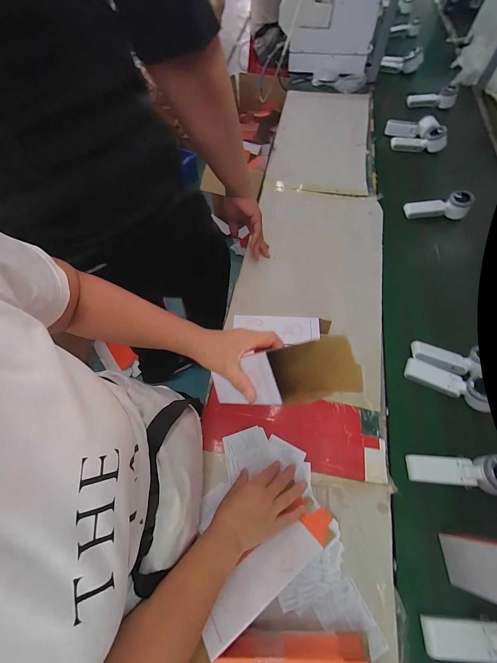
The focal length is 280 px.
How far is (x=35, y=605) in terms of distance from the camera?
0.473 feet

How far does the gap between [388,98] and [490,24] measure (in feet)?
1.497

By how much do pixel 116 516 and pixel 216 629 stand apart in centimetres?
27.3

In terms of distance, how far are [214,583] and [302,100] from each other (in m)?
1.521

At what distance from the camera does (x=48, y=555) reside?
154 millimetres

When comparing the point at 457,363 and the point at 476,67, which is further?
the point at 476,67

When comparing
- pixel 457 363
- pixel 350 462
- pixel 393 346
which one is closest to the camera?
pixel 350 462

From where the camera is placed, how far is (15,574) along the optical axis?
14.2 centimetres

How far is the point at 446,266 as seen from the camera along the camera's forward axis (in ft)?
3.451

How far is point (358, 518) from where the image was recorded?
17.98 inches

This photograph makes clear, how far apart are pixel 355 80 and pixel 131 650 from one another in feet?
5.361

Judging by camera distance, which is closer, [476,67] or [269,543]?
[269,543]

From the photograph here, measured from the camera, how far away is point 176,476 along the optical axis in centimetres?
34.1

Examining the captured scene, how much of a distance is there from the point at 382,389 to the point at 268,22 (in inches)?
82.95

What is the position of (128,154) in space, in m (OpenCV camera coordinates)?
(-0.176, -0.260, 0.414)

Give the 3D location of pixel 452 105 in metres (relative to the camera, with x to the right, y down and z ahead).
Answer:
(0.771, -0.855, 1.068)

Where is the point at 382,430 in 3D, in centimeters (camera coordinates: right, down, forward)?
(25.2, 18.7, 53.0)

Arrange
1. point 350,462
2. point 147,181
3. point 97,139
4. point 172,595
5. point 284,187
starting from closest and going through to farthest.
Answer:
point 172,595, point 97,139, point 147,181, point 350,462, point 284,187

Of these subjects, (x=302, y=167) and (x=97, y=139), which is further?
(x=302, y=167)

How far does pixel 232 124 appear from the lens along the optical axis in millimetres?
477

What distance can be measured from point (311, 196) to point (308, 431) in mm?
697

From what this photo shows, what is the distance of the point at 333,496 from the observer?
474mm

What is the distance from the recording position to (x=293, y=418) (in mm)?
541
